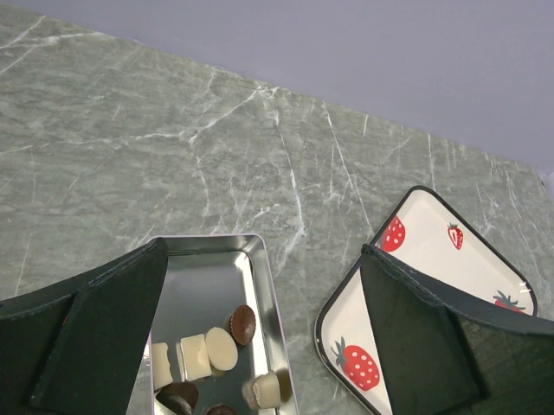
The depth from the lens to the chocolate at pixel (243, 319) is 32.9 cm.
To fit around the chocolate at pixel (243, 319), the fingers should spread 2.5 cm.
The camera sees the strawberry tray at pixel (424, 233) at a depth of 51.8 cm.
